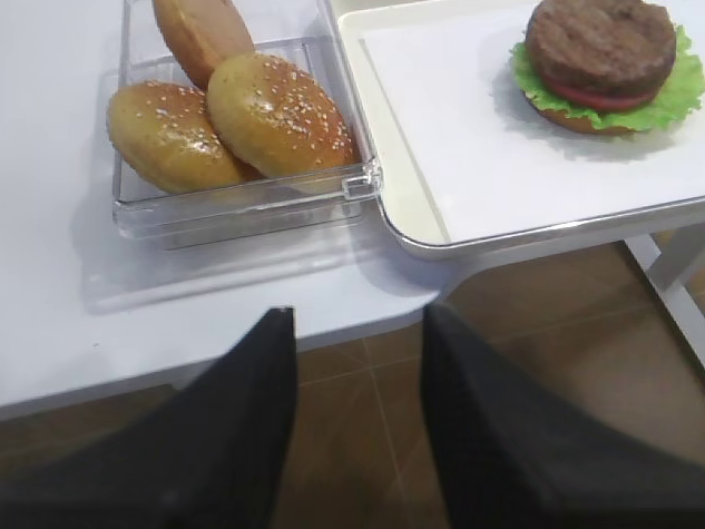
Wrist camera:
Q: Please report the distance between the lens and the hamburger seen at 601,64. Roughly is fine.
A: Maybe 328 mm.
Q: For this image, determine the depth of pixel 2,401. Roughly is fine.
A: Maybe 275 mm.
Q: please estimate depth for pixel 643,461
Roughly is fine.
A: Pixel 643,461 sits about 62 mm away.
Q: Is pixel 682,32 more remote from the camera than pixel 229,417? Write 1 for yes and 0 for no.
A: 1
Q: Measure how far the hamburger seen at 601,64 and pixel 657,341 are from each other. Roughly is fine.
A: Estimated: 948 mm.
